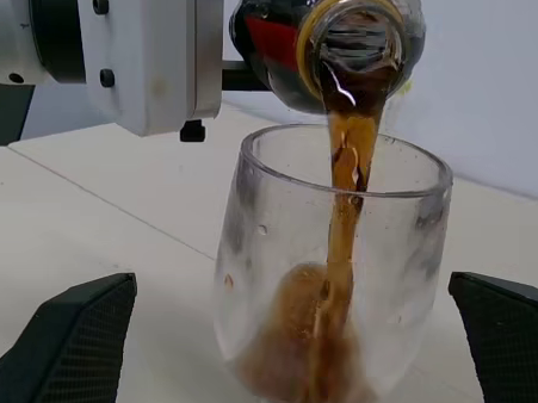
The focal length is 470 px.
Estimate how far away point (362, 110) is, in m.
0.13
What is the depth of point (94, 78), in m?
0.15
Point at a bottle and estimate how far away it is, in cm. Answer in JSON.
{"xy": [345, 13], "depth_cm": 12.0}
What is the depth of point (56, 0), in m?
0.17
